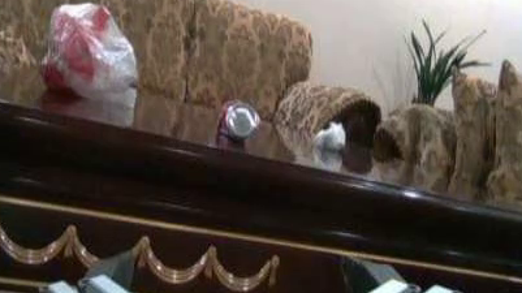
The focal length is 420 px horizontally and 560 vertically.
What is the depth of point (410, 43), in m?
3.152
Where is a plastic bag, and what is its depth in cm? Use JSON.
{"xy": [90, 60], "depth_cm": 80.1}
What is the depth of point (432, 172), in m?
1.743
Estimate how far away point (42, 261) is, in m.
0.635
